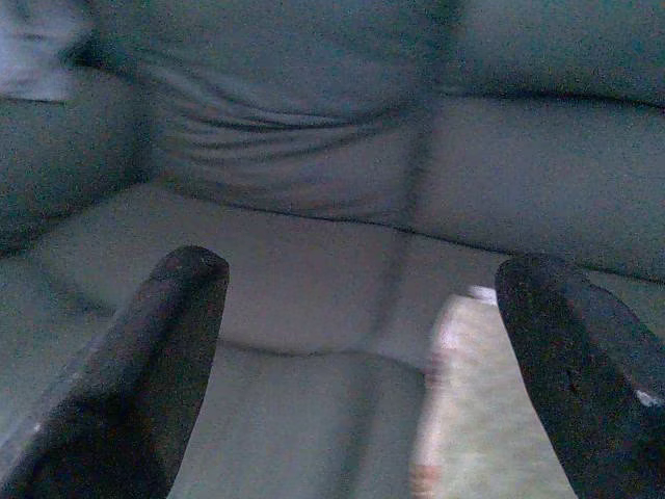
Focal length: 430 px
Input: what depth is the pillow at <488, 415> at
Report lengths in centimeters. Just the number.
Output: 40.7
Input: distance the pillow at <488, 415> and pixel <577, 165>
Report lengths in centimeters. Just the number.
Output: 45.5
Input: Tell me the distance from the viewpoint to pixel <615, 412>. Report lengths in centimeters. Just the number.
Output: 6.2
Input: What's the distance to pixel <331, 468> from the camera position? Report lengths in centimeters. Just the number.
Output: 42.2
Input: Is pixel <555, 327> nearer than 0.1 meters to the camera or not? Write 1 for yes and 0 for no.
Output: 1
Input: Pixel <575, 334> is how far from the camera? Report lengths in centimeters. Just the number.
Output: 7.1
